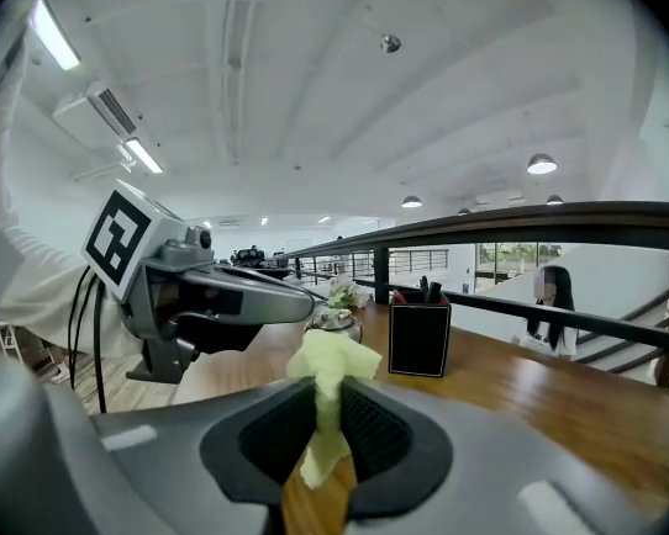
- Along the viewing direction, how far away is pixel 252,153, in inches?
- roughly 150.1 inches
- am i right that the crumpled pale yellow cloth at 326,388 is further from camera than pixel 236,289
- no
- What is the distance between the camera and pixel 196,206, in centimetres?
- roughly 382.9 centimetres
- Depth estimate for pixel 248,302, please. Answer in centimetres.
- roughly 12.8 centimetres
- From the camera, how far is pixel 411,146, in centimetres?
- roughly 397.8 centimetres
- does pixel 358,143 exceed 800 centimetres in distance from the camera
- no
